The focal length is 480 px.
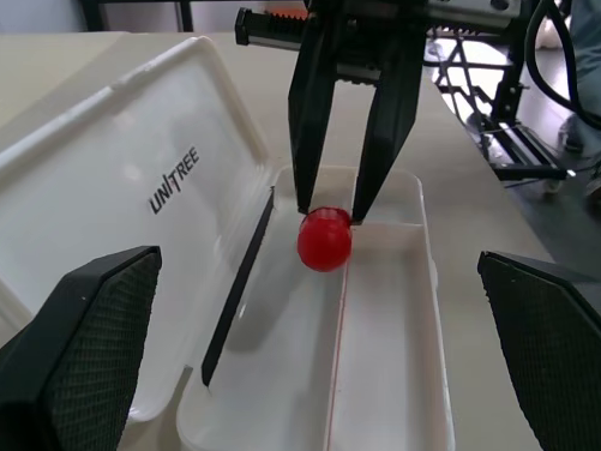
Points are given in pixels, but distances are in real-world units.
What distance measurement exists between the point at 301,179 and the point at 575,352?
0.429 ft

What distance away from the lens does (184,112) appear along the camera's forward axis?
23.3 cm

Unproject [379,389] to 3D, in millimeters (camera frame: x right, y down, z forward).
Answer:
(30, 63, 180)

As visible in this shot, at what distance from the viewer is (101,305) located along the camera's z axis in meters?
0.071

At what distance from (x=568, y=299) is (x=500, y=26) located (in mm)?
132

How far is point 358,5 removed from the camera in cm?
17.4

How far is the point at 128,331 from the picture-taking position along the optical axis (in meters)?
0.082

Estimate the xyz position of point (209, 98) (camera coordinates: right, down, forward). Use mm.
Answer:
(-50, -70, 262)

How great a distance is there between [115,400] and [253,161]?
0.785 ft

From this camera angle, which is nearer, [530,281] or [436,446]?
[530,281]

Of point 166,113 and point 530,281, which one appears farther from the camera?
point 166,113

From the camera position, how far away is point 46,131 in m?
0.153

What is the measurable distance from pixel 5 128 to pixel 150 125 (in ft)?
1.059

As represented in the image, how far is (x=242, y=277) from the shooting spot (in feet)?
0.756

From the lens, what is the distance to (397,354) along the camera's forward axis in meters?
0.194

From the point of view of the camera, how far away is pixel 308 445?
161 millimetres

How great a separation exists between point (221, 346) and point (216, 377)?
16 millimetres

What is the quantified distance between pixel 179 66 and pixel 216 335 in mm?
132

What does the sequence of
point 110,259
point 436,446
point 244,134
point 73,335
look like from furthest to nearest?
point 244,134 > point 436,446 > point 110,259 > point 73,335

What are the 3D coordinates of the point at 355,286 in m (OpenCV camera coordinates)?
(0.027, 0.030, 0.230)

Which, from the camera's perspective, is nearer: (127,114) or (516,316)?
(516,316)

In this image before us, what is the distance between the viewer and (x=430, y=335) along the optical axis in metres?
0.196

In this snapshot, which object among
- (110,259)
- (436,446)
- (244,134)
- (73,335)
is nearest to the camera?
(73,335)
